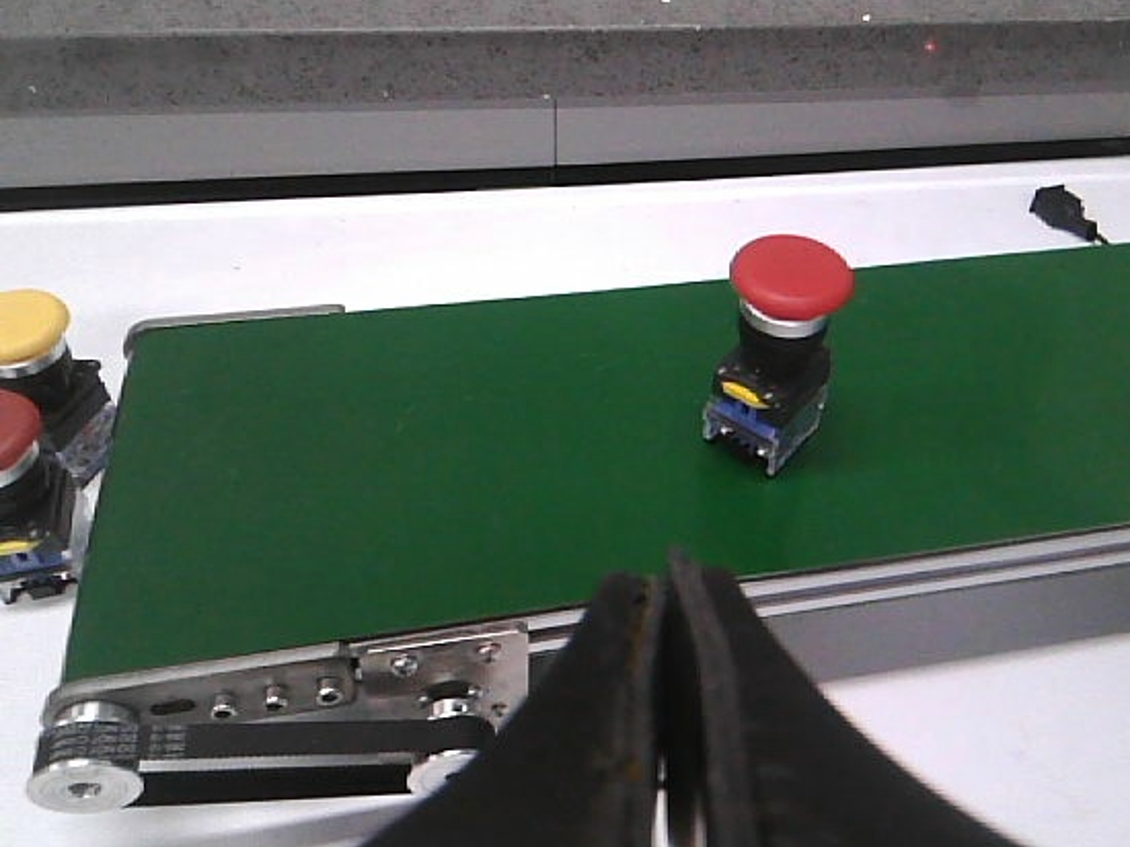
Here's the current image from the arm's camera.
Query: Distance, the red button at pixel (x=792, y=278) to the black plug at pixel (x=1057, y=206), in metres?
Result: 0.367 m or so.
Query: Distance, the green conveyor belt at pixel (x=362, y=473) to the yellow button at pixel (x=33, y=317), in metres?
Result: 0.146 m or so.
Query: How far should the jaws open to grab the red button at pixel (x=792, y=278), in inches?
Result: It's about 1.5 in across.
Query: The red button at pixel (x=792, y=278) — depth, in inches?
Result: I'd estimate 11.9 in.
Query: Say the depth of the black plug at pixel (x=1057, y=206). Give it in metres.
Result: Maybe 0.603 m.
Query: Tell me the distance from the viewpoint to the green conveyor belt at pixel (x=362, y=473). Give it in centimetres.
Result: That's 34.0 cm.
